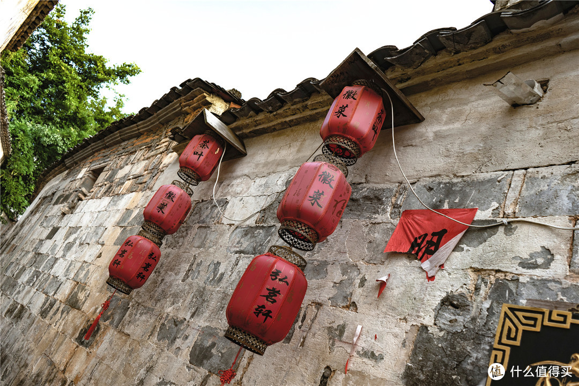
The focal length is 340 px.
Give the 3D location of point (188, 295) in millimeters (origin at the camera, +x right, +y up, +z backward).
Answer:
(-990, -1006, -3371)

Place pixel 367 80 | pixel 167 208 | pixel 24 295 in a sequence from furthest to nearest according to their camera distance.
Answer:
pixel 24 295
pixel 167 208
pixel 367 80

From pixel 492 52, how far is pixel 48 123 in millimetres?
13848

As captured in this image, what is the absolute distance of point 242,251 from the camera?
10.7 feet

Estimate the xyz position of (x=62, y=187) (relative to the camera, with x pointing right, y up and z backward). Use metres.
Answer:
(-6.08, 0.14, -9.21)

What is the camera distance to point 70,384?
3.82m

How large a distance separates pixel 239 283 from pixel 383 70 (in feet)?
6.81

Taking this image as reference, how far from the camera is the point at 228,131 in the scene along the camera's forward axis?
4371 millimetres

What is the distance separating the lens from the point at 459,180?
2.24 m

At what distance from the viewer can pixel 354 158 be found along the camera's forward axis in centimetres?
259

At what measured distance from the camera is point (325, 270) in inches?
100

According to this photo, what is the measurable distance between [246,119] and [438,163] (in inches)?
99.7

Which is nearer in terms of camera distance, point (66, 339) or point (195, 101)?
point (66, 339)

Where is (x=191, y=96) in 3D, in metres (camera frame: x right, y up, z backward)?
(-1.65, 1.62, -5.77)

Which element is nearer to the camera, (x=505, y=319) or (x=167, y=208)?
(x=505, y=319)

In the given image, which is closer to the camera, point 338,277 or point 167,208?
point 338,277

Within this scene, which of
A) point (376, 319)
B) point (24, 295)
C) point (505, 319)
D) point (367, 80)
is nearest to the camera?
point (505, 319)

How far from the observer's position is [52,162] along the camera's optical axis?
1238 centimetres

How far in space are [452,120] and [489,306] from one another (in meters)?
1.40

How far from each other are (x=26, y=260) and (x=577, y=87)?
379 inches

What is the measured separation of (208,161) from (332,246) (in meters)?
2.20

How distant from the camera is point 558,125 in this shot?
2006mm

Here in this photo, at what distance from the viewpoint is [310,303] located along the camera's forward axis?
2.46 meters
